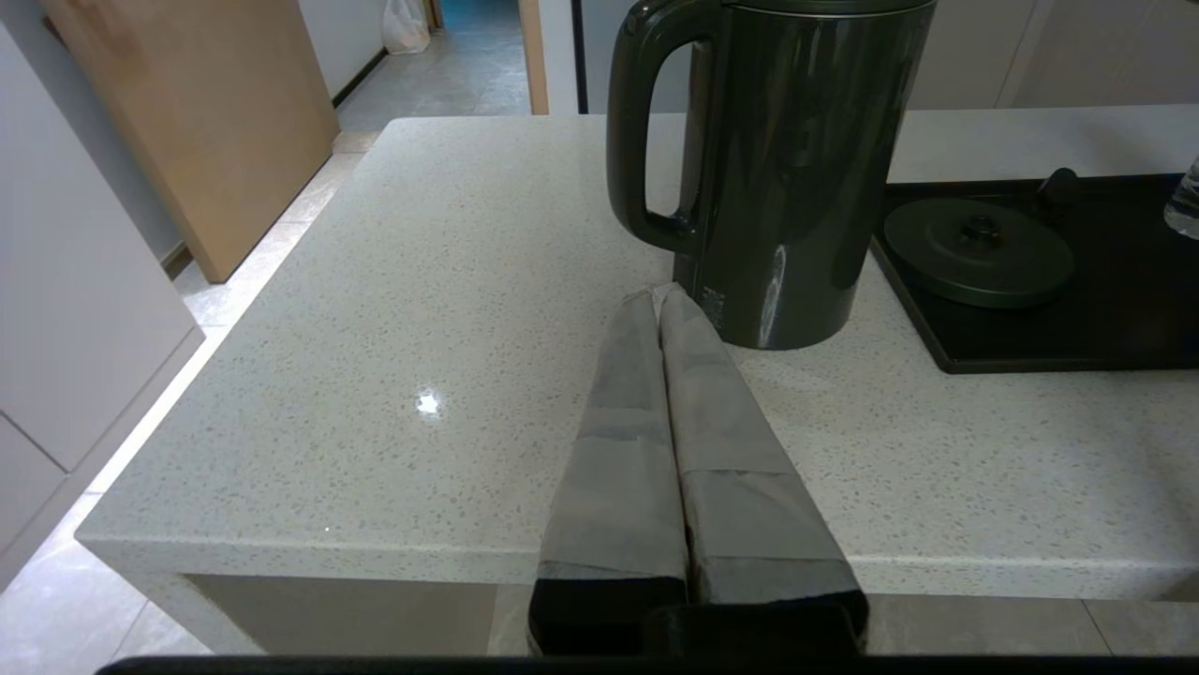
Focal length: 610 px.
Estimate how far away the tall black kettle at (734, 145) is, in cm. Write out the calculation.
True span ≈ 17.6 cm
Edges: (608, 112), (884, 185)
Span in the image = √((884 − 608)² + (185 − 112)²) = 285 px
Depth = focal length × true span ÷ span in the image = 610 × 17.6 ÷ 285 = 37.7 cm
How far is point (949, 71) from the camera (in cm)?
184.2
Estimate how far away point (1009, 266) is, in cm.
48.1
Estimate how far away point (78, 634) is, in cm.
132.6
